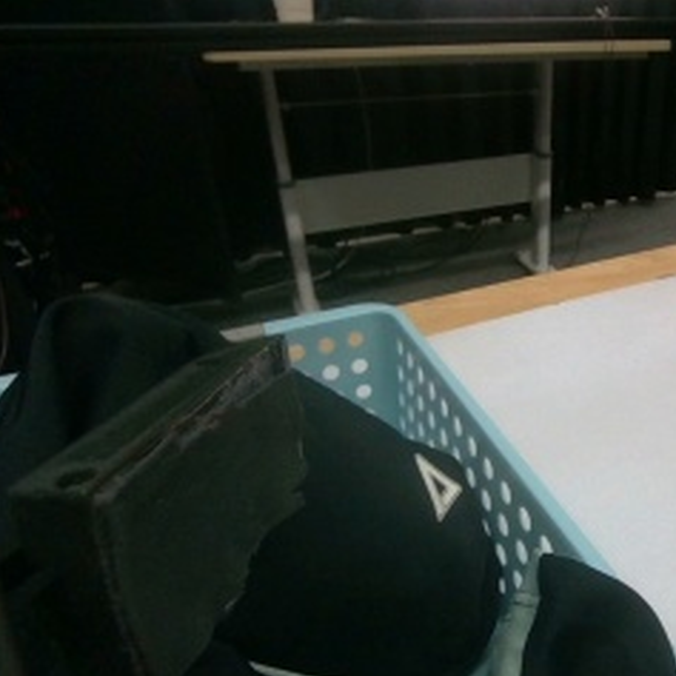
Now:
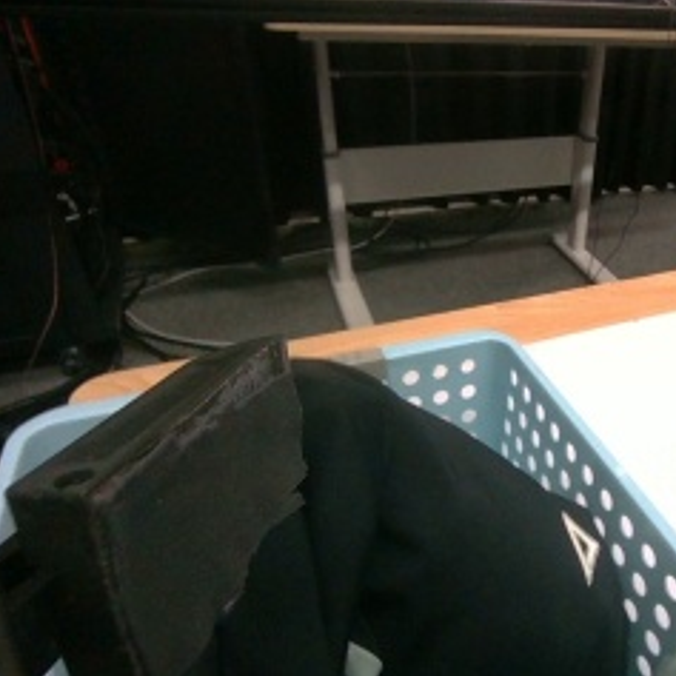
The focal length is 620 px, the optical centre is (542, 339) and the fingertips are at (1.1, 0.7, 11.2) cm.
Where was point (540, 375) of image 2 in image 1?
[419, 339]
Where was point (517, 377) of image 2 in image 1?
[402, 346]
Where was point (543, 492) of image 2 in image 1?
[402, 439]
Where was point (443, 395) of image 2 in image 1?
[333, 370]
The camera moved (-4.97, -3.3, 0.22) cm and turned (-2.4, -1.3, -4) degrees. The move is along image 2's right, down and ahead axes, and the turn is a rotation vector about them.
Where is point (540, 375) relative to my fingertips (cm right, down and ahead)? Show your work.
Match in image 1: (419, 339)
Lens distortion: small
With the camera's turn undone = (419, 339) rotated by (2.4, 1.3, 4) degrees = (435, 305)
Parallax in x = 435 − 540 = -105 px
Pixels from centre = 435 − 542 = -107 px
Depth = (focal length × move right − pixels from centre × move ahead) / parallax = (620 × (-4.97) − (-107) × 0.22) / (-105) = (-3081.4 − (-23.54)) / (-105) = -3057.86 / (-105) = 29.1 cm
Right of the camera = (x − centre x) × depth / focal length = (540 − 542) × 29.1 / 620 = -0.1 cm
Down from the camera = (y − centre y) × depth / focal length = (375 − 339) × 29.1 / 620 = 1.7 cm
Offset = (right, down, depth) − fingertips = (-0.1, 1.7, 29.1) − (1.1, 0.7, 11.2) = (-1.2, 1.0, 17.9) cm
Between the fingers? no
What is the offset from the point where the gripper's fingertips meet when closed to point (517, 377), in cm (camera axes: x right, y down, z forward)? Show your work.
Match in image 1: (402, 346)
Lens distortion: small
With the camera's turn undone = (402, 346) rotated by (2.4, 1.3, 4) degrees = (417, 311)
Parallax in x = 417 − 517 = -100 px
Pixels from centre = 417 − 542 = -125 px
Depth = (focal length × move right − pixels from centre × move ahead) / parallax = (620 × (-4.97) − (-125) × 0.22) / (-100) = (-3081.4 − (-27.5)) / (-100) = -3053.9 / (-100) = 30.5 cm
Right of the camera = (x − centre x) × depth / focal length = (517 − 542) × 30.5 / 620 = -1.2 cm
Down from the camera = (y − centre y) × depth / focal length = (377 − 339) × 30.5 / 620 = 1.9 cm
Offset = (right, down, depth) − fingertips = (-1.2, 1.9, 30.5) − (1.1, 0.7, 11.2) = (-2.3, 1.2, 19.3) cm
Between the fingers? no
